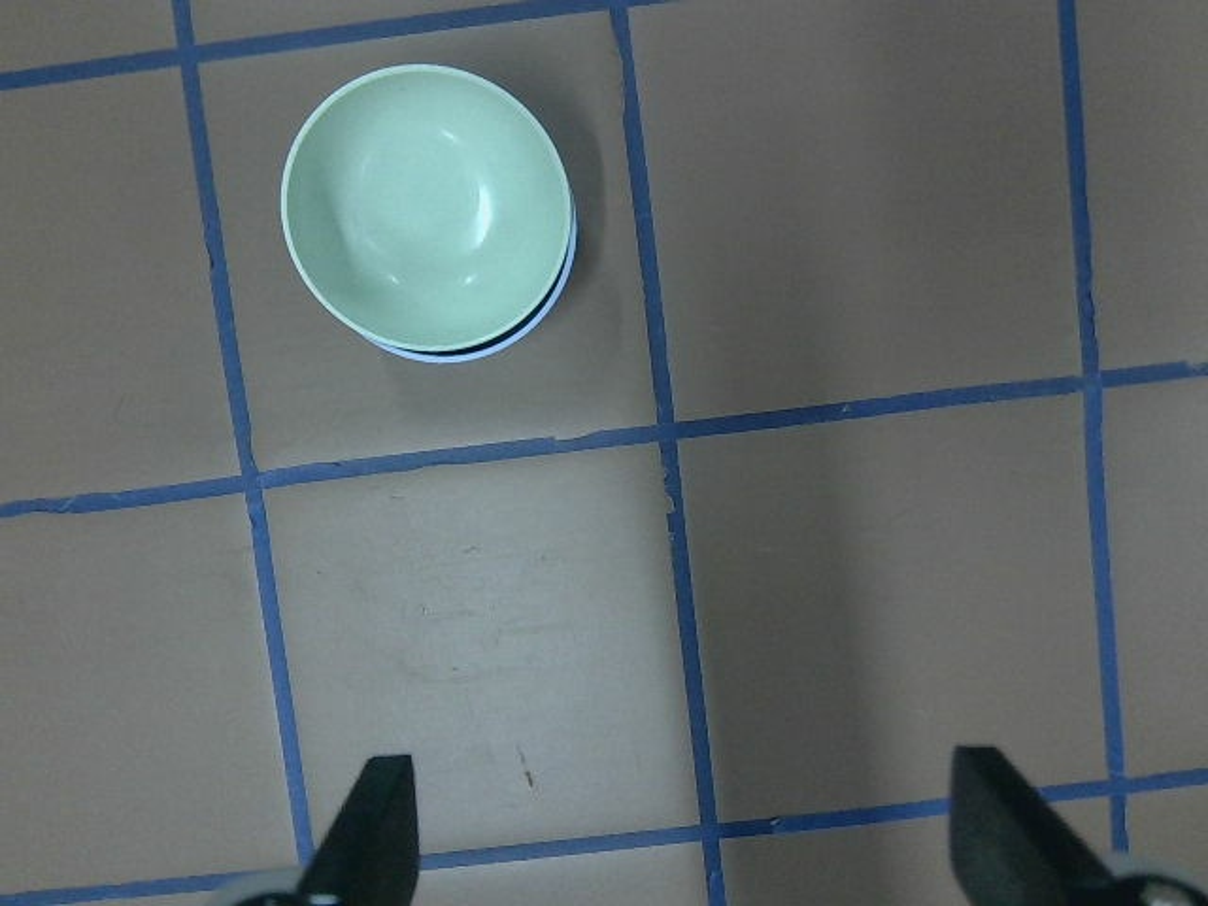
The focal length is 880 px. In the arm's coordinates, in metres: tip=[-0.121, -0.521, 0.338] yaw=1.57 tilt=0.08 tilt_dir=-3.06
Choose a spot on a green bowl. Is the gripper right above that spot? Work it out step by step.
Green bowl: pixel (425, 199)
Where the gripper would land: (640, 533)
Error right in the picture ≈ -0.113 m
Error up in the picture ≈ 0.188 m
Picture right, in the arm's axes = (cos(yaw), sin(yaw)) = (cos(1.57), sin(1.57)) = (0.001, 1.000)
Picture up, in the arm's axes = (-sin(yaw), cos(yaw)) = (-1.000, 0.001)
Move = error right * picture right + error up * picture up = -0.113 * (0.001, 1.000) + 0.188 * (-1.000, 0.001) = (-0.188, -0.113) m
New position = tip + move = (-0.121, -0.521) + (-0.188, -0.113) = (-0.309, -0.634) m
Length of the move = sqrt((-0.188)^2 + (-0.113)^2) = 0.219 m
Lined up (within 0.02 m)? 0.219 >= 0.02, so no
